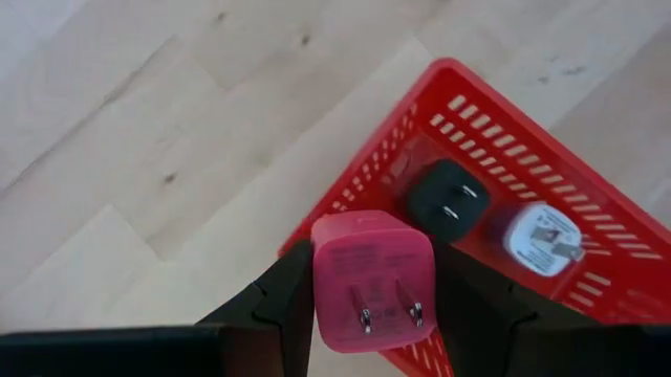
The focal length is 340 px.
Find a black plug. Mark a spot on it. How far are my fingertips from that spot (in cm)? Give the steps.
Where the fingertips would meet: at (369, 251), depth ≈ 11.0 cm
Black plug: at (447, 199), depth ≈ 16.2 cm
Forward = object depth - fingertip depth = 16.2 - 11.0 = 5.2 cm
Right of the fingertips ≈ 4.2 cm
Down from the fingertips ≈ -1.5 cm
Total distance = √(forward² + right² + down²) = √(5.2² + 4.2² + (-1.5)²) = 6.9 cm
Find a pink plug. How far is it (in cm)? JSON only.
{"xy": [373, 278], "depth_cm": 8.8}
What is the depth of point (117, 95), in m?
0.20
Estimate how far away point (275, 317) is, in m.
0.06
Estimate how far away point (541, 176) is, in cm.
15.8
